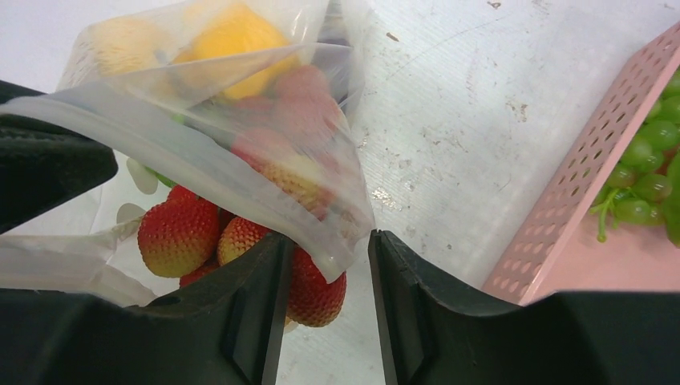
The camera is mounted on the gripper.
Which way does the bag at (x=263, y=158) need to move relative to the camera to reach the pink basket at (x=617, y=258), farther or closer?
farther
Seen from the wrist camera, is moving the pink basket at (x=617, y=258) toward the bag at (x=263, y=158) a move to the right or to the left?
left
In screen terms, is the bag at (x=263, y=158) up or down from the pink basket at (x=617, y=258)?
up
